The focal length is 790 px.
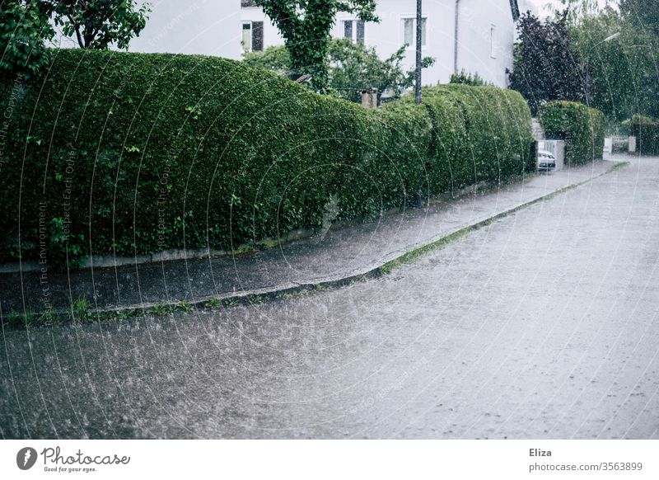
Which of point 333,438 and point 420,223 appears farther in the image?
point 420,223

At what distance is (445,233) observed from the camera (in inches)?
527

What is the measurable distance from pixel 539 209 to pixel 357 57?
13538 millimetres

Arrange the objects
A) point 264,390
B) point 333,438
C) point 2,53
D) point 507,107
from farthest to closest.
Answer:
1. point 507,107
2. point 2,53
3. point 264,390
4. point 333,438

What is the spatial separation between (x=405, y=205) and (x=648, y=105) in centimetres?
4635

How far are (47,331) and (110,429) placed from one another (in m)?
2.90

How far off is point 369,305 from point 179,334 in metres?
2.21

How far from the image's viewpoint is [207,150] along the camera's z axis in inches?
421

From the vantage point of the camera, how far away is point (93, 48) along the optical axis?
1228 centimetres

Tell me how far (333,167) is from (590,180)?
1685 centimetres

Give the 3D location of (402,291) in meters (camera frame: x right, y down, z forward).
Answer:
(0.86, 0.61, 9.31)

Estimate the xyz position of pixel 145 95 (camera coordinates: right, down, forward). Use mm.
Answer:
(-2375, -1865, 10195)

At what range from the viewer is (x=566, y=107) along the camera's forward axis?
34969mm

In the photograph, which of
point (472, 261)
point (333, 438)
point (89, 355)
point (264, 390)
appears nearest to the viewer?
point (333, 438)

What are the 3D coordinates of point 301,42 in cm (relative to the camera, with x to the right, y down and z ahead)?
(-67, -480, 1923)

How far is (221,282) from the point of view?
937 centimetres

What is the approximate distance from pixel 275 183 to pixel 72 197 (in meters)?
3.04

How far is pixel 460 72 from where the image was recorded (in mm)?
32781

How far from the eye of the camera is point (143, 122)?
10.2m

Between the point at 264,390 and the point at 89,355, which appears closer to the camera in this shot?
the point at 264,390

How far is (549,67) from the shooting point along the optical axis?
1688 inches

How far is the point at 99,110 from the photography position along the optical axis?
9.91m

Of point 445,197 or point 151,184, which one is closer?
point 151,184
